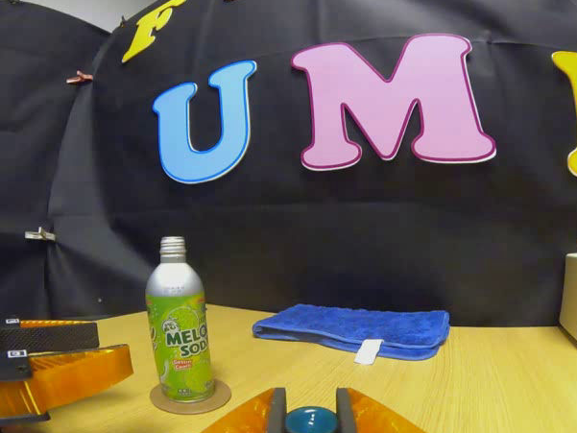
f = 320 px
**how far between pixel (474, 110) and the bottle at (180, 337)
[mm]**
The straight-line distance between pixel (474, 110) and the bottle at (180, 337) is 628 millimetres.

**How far apart are pixel (347, 204) and the wooden table at (538, 423) in real space, point to point (mm)?**
In the real scene, pixel (347, 204) and the wooden table at (538, 423) are separated by 553 millimetres, point to point.

**For this image, is the bottle at (180, 337) less than 140 millimetres away from the camera? True or false?**
false

**For this image, is pixel (361, 31) less than 1000 millimetres away from the camera? True or false?**
true

**Give me the range from the camera to pixel (347, 204). [mm]**
The camera's distance to pixel (347, 204) comes out to 634 millimetres.

**Of the wooden table at (538, 423) and pixel (243, 275), which lies nearer to the camera?**
Measured from the camera, the closer of the wooden table at (538, 423) and pixel (243, 275) is the wooden table at (538, 423).

**Would you say pixel (350, 364) is behind pixel (449, 177), depth-wise, from the camera's view? True or false?**
false

**Pixel (279, 422) or pixel (474, 110), which one's closer?**
Measured from the camera, the closer of pixel (474, 110) and pixel (279, 422) is pixel (279, 422).

